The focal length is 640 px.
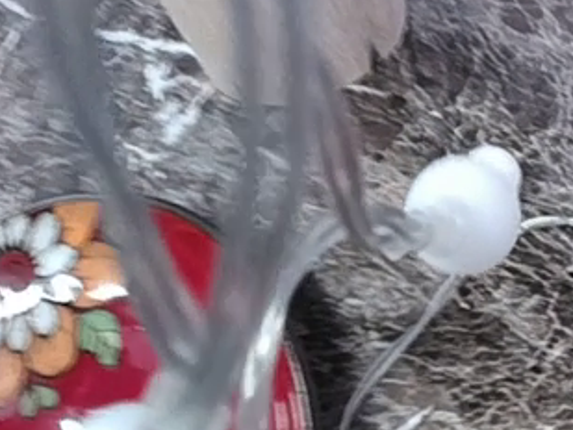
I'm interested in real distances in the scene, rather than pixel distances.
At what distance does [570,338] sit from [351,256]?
2.35 inches

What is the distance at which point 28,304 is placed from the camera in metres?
0.179

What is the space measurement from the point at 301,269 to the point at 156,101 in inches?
3.67

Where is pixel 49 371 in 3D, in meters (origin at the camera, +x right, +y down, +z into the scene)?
(-0.067, 0.044, 0.167)

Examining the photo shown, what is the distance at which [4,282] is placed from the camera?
7.21 inches

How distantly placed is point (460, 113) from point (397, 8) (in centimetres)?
4.2

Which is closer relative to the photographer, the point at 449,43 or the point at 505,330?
the point at 505,330

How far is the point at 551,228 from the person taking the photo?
0.496ft

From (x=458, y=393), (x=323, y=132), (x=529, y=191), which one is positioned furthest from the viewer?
(x=323, y=132)

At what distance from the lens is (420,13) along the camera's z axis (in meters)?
0.203

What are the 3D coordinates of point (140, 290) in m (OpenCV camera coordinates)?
(-0.039, 0.020, 0.167)

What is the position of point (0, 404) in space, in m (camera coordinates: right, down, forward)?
(-0.082, 0.055, 0.165)

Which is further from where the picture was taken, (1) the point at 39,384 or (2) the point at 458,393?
(1) the point at 39,384

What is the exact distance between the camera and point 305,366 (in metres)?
0.153

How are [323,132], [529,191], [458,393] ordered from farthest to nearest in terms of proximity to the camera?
1. [323,132]
2. [529,191]
3. [458,393]

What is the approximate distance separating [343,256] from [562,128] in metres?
0.071

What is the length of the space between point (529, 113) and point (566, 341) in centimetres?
6.7

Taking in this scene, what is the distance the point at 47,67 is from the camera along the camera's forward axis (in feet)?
0.820

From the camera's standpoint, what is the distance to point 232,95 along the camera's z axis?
20.4cm

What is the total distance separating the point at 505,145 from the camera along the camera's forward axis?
168 millimetres

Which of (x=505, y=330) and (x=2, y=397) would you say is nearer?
(x=505, y=330)

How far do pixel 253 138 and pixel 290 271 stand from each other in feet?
0.149

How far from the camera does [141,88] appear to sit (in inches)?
8.97
